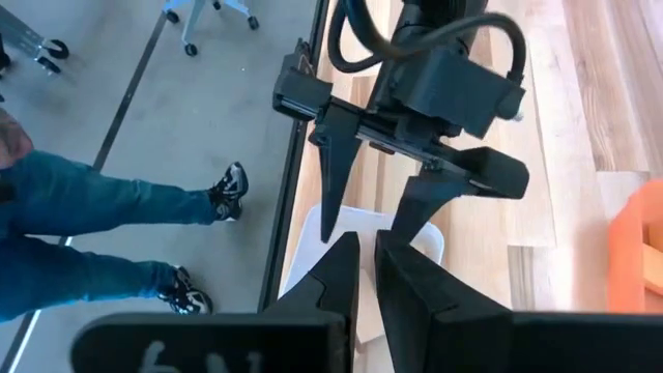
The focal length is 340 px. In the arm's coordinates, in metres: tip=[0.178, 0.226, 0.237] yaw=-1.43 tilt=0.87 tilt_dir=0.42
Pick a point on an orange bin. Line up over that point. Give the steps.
Orange bin: pixel (636, 226)
Where the gripper would land: (427, 319)
Gap right in the image ≈ 0.165 m
Gap up in the image ≈ 0.055 m
Image right, in the arm's axes = (cos(yaw), sin(yaw)) = (cos(-1.43), sin(-1.43)) = (0.140, -0.990)
Image up, in the arm's axes = (-sin(yaw), cos(yaw)) = (0.990, 0.140)
Move = gap right · image right + gap up · image up = 0.165 · (0.140, -0.990) + 0.055 · (0.990, 0.140) = (0.078, -0.156) m
New position = tip + move = (0.178, 0.226) + (0.078, -0.156) = (0.256, 0.070) m
Distance to move = √(0.078² + (-0.156)²) = 0.174 m
Lined up before moving (within 0.02 m)? 0.174 ≥ 0.02, so no
